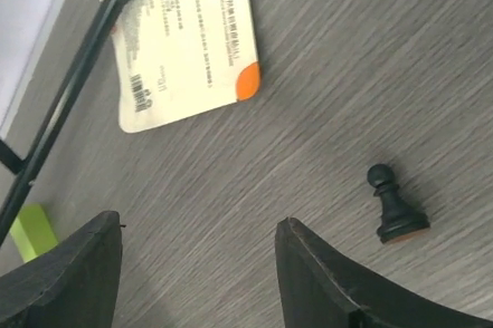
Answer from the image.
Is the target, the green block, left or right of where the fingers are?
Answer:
left
